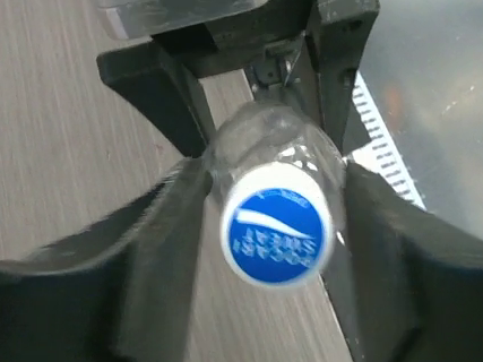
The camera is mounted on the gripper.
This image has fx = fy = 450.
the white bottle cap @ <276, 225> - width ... 3 centimetres
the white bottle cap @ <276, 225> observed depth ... 11 centimetres
